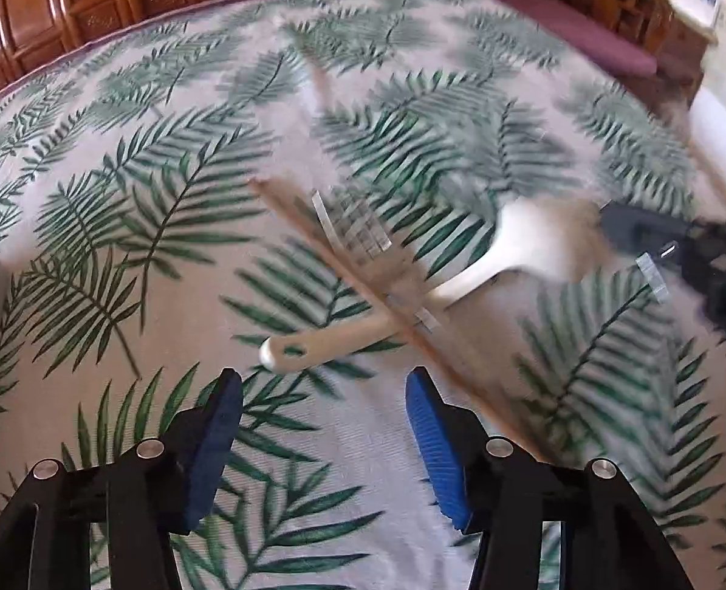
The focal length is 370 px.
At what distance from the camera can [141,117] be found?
0.240 meters

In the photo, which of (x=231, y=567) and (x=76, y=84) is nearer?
(x=231, y=567)

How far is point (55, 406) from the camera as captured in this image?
4.99 inches

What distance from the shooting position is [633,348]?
0.152 m

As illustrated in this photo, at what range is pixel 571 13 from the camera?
2.589ft

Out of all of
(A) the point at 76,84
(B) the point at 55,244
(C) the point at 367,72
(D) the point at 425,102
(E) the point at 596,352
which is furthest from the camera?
(A) the point at 76,84

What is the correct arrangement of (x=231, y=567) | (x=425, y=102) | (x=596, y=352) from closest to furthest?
(x=231, y=567) → (x=596, y=352) → (x=425, y=102)

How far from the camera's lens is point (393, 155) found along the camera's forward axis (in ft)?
0.693

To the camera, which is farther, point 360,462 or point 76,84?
point 76,84

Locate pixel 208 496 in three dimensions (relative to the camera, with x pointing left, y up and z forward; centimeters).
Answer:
(3.6, -4.9, 7.5)

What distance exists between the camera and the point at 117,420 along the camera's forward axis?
0.128 meters

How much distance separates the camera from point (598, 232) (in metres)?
0.189

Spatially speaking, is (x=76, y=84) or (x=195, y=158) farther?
(x=76, y=84)

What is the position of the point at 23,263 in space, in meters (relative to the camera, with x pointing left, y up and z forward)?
(0.217, 0.019, 0.167)

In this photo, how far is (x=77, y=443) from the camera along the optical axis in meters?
0.120

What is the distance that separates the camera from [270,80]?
260 millimetres

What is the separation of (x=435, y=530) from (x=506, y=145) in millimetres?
224

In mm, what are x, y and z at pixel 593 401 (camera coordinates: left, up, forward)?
(-104, -48, 140)

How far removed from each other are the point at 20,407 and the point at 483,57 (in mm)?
449

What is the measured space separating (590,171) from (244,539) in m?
0.288

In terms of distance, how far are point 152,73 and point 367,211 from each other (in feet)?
0.962

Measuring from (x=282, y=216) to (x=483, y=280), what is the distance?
0.103 m

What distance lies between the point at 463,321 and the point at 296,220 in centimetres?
9.5
